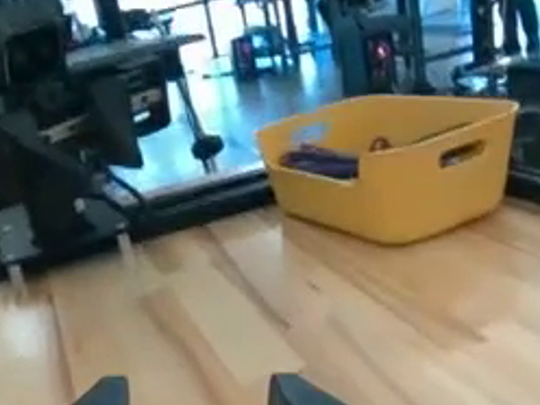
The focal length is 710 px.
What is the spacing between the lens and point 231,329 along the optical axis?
18.61 inches

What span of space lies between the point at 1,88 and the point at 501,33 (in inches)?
181.51

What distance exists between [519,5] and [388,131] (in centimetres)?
431.0

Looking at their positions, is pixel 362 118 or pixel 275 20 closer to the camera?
pixel 362 118

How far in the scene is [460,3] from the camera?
16.249ft

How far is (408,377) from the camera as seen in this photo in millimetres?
390

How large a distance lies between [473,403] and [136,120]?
307mm

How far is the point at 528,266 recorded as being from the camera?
0.500 m

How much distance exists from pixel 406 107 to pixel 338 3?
4.437 meters

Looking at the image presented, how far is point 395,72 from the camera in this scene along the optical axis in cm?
501.8

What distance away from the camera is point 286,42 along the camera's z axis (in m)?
5.048

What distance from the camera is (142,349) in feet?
1.518

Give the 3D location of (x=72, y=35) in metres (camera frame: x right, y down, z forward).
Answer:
(-0.146, -0.123, 0.521)

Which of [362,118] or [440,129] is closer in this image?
[440,129]

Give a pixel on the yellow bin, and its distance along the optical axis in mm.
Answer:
(390, 162), 539 mm

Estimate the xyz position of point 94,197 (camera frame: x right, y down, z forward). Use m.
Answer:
(-0.179, -0.006, 0.709)

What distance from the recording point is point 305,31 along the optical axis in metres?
5.051
